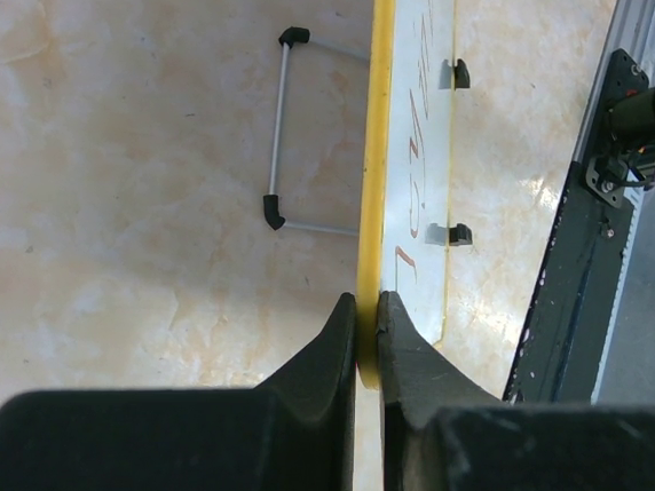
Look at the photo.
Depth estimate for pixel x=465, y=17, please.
47.4 cm
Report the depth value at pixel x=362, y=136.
40.9 cm
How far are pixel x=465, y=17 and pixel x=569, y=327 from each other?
33.8 cm
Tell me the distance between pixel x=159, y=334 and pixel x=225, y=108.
16.2 cm
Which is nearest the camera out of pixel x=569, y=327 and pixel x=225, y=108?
pixel x=225, y=108
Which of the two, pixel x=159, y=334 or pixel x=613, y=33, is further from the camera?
pixel x=613, y=33
